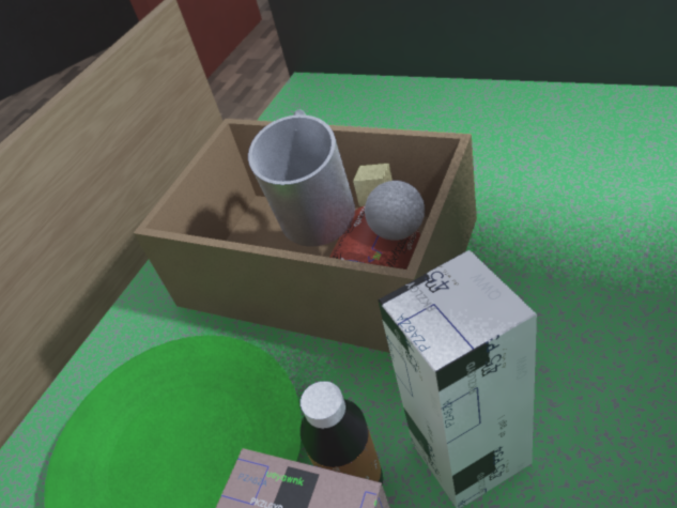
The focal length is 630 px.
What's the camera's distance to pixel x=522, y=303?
It's roughly 39.1 centimetres from the lens.
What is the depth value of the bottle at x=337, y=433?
The camera is 45.6 centimetres from the bottle at x=337, y=433.
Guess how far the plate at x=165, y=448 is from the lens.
59.5 centimetres from the camera.
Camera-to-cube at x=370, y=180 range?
It's 64.1 centimetres away.
